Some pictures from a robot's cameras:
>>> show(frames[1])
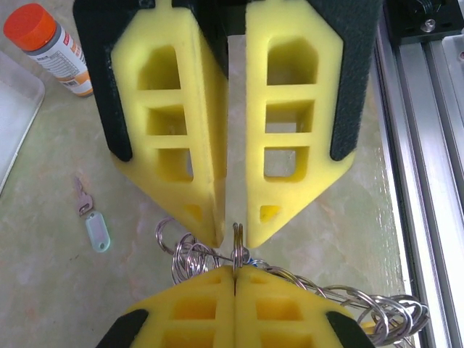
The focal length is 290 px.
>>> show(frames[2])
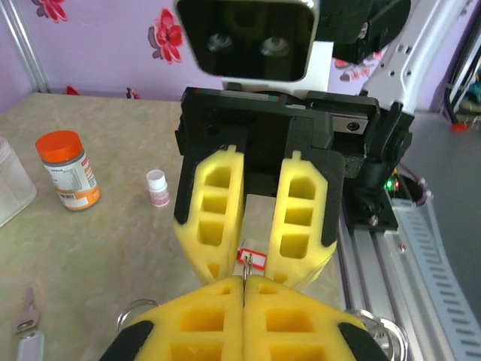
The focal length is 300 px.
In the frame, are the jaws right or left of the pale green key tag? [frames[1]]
right
